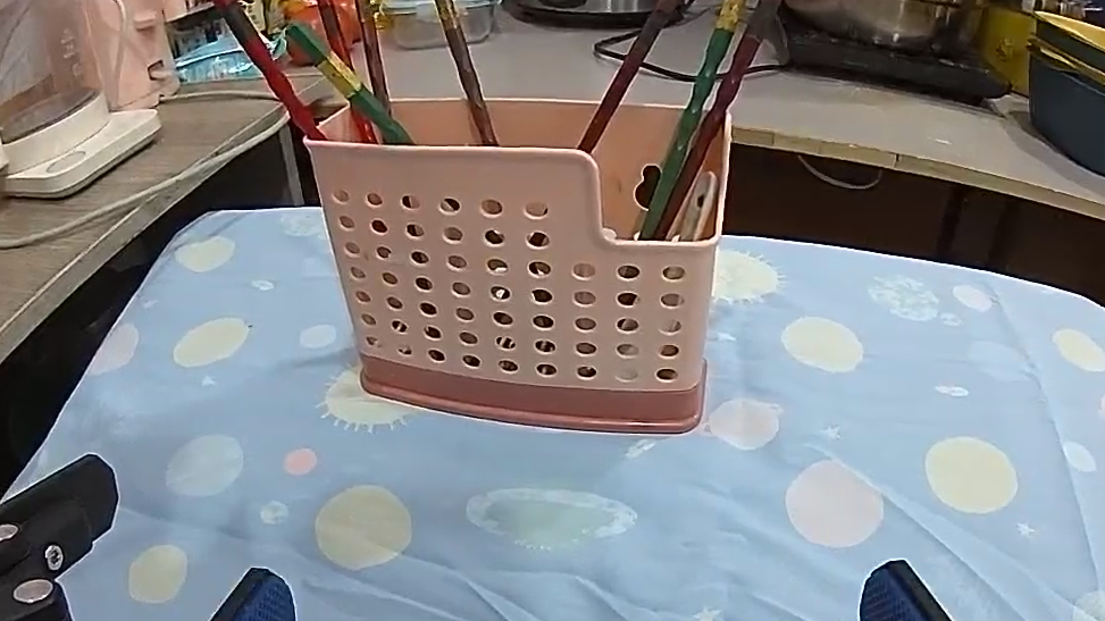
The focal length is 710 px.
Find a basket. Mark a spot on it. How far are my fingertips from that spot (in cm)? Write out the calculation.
Where the fingertips would meet: pixel (585, 574), depth ≈ 12.9 cm
Basket: pixel (495, 296), depth ≈ 31.3 cm
Forward = object depth - fingertip depth = 31.3 - 12.9 = 18.4 cm
Right of the fingertips ≈ -3.9 cm
Down from the fingertips ≈ -7.4 cm
Straight-line distance = √(forward² + right² + down²) = √(18.4² + (-3.9)² + (-7.4)²) = 20.2 cm
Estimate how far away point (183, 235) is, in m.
0.50
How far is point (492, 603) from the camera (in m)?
0.28
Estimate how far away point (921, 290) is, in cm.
44.4
